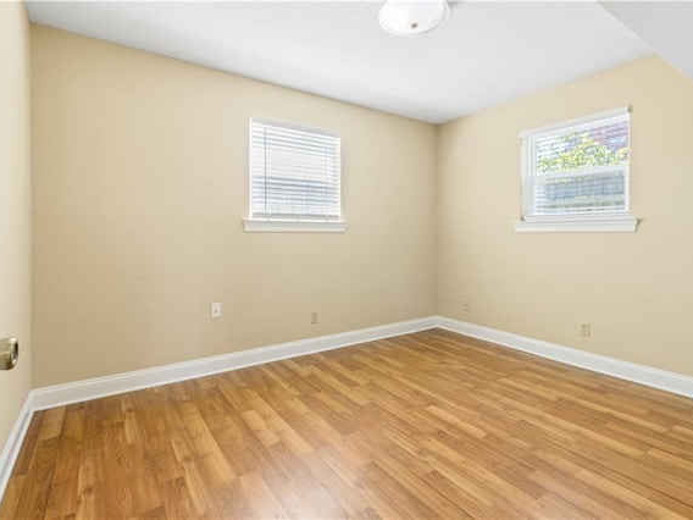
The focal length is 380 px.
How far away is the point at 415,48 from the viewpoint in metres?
2.64

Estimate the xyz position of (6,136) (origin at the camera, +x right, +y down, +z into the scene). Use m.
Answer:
(-1.59, -0.58, 1.83)

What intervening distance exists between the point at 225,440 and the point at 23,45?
2466 mm

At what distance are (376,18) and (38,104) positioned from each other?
217 centimetres

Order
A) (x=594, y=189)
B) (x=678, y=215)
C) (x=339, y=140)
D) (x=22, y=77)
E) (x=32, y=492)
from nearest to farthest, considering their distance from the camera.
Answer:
(x=32, y=492), (x=22, y=77), (x=678, y=215), (x=594, y=189), (x=339, y=140)

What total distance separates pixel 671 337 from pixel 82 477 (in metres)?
3.66

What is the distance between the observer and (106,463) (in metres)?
1.88

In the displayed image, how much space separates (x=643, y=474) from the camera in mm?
1706

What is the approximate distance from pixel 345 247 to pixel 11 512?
2812 millimetres

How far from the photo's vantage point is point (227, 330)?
10.2 ft

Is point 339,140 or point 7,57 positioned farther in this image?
point 339,140

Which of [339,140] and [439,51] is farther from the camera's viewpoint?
[339,140]

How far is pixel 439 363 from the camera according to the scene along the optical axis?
325cm

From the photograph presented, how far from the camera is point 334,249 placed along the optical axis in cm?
369

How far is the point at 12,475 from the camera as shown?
5.86 feet

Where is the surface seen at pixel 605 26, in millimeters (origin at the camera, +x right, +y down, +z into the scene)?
(1627, -1464, 2313)

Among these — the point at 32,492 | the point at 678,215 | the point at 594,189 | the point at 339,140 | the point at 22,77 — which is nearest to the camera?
the point at 32,492

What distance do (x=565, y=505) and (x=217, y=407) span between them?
1968 millimetres

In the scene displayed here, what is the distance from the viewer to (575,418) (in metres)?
2.24

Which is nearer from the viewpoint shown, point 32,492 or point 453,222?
point 32,492

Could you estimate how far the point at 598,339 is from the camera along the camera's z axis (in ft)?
9.93

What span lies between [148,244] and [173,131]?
0.86m

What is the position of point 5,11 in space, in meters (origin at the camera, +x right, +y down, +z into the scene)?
(-1.56, -1.14, 1.79)
